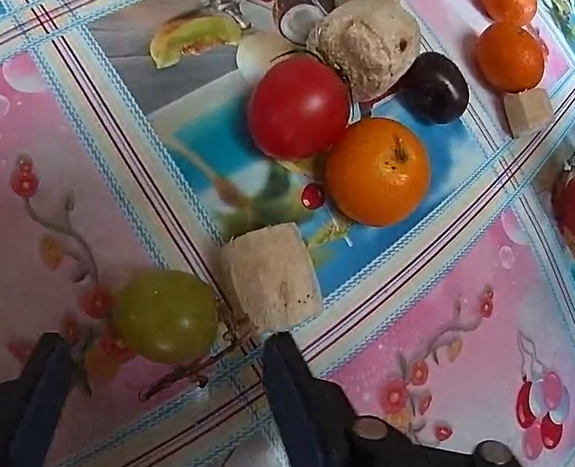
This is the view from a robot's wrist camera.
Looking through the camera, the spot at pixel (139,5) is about 14.6 centimetres away.
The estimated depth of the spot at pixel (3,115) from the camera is 12.1 centimetres.
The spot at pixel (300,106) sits 13.1 centimetres from the camera.
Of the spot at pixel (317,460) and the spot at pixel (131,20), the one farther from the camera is the spot at pixel (131,20).
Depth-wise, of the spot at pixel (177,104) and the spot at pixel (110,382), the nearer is the spot at pixel (110,382).
